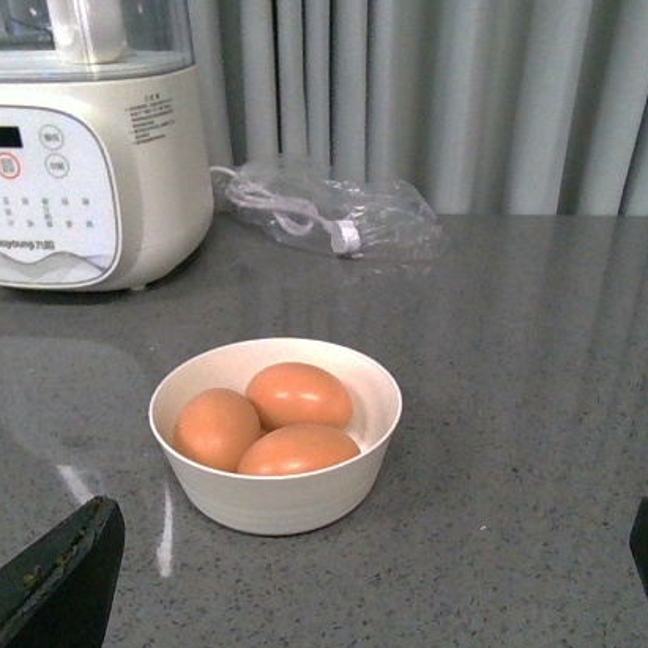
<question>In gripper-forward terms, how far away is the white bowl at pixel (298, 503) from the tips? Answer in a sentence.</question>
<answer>Counting only the direction the gripper points, the white bowl is ahead of the jaw tips by 12.3cm.</answer>
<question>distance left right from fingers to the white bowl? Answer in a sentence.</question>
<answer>The left-right offset of the white bowl with respect to the end effector is 1.5cm left.</answer>
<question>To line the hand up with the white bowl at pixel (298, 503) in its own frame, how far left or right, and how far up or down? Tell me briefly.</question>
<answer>Move the gripper 1.5cm left and 10.8cm down.</answer>
